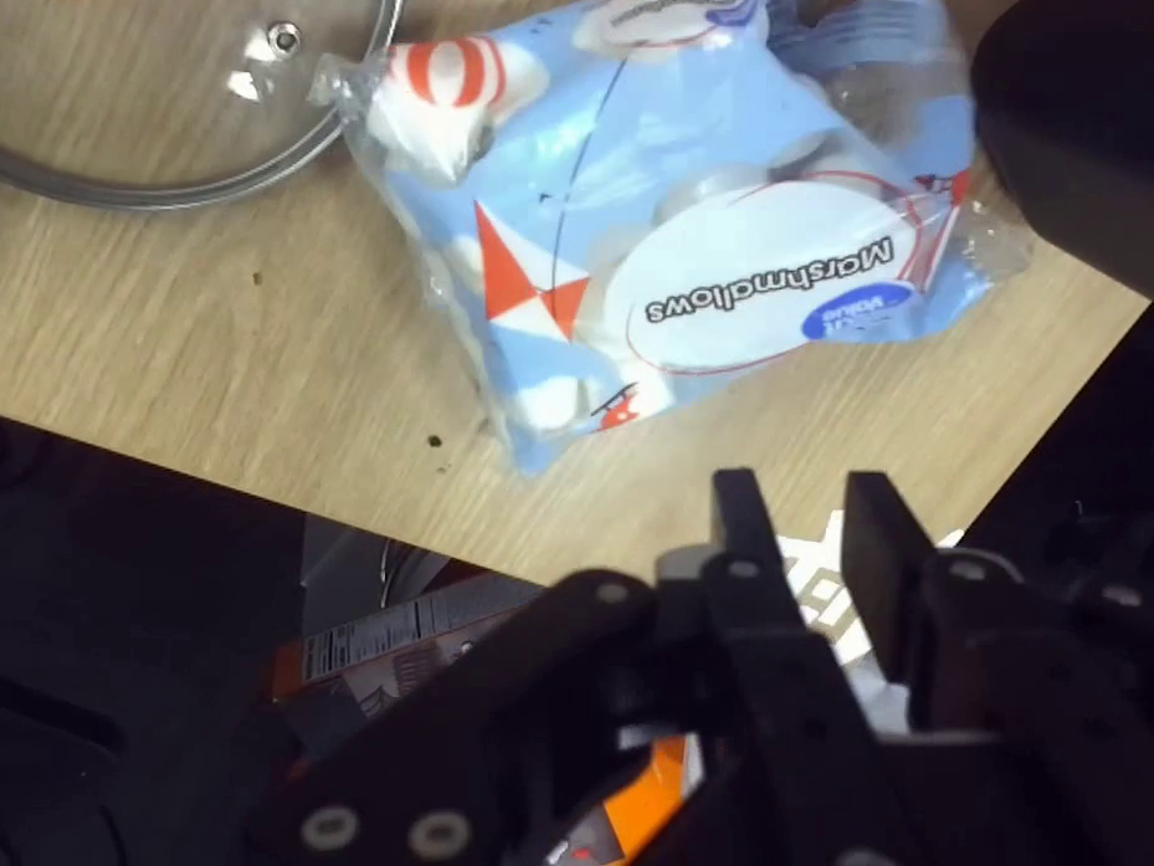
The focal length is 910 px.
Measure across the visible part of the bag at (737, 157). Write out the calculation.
Physical span ≈ 20.0 cm
Opposite edges: (422, 268), (967, 78)
Span in pixels = √((967 - 422)² + (268 - 78)²) = 577 px
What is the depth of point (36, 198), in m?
0.293
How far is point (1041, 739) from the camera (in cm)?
8.8
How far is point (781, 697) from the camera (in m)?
0.093
